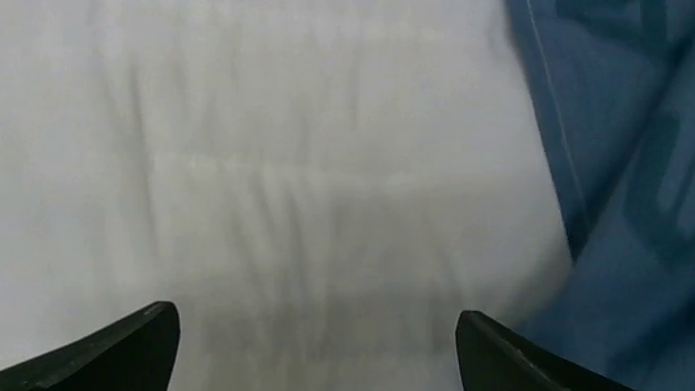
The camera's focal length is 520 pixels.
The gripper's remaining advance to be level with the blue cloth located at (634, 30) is 12 centimetres.
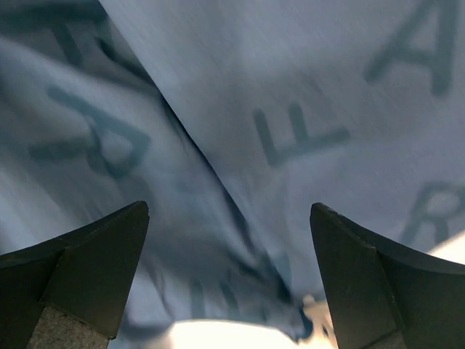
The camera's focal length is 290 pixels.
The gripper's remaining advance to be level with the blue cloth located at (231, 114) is 7 centimetres.
